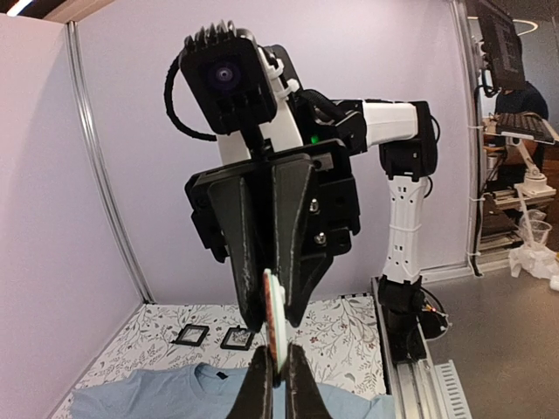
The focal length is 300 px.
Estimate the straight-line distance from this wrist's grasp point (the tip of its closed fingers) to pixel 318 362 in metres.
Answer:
0.528

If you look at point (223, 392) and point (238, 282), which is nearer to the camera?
point (238, 282)

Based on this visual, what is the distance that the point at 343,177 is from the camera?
6.76 inches

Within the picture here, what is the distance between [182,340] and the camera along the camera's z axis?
672 mm

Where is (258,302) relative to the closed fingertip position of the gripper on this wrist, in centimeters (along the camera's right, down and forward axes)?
(-0.8, -1.3, 2.2)

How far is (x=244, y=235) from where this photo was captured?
5.13 inches

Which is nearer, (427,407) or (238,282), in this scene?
(238,282)

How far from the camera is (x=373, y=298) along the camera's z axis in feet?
2.328

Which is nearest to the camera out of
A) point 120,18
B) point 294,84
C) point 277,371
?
point 277,371

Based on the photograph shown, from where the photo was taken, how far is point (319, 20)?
587mm

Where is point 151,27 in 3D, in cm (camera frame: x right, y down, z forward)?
(-33.3, -47.3, 64.5)

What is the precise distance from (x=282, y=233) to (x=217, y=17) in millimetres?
695

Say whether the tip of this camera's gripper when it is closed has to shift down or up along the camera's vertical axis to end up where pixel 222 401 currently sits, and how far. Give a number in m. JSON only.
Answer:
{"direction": "down", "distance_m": 0.320}

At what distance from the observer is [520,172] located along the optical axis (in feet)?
3.402

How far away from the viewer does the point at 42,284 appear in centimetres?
54.5

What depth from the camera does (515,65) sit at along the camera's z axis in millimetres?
486

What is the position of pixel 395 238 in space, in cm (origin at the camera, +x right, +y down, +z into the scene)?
(21.0, 5.9, 49.9)

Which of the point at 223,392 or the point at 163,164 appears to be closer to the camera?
the point at 223,392

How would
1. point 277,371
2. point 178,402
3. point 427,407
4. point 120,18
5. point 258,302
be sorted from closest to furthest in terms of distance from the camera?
point 277,371 < point 258,302 < point 427,407 < point 178,402 < point 120,18

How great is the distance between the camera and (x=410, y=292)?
0.487 meters

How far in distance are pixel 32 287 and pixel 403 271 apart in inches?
31.54

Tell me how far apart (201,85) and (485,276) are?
815 millimetres

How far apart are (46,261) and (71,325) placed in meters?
0.177

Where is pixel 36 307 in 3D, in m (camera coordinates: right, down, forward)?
(-0.564, 0.239, 0.511)

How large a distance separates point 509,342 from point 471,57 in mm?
628

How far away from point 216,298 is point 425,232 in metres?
0.641

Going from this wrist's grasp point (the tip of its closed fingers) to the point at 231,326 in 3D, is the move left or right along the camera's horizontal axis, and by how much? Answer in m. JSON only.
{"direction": "left", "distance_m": 0.117}
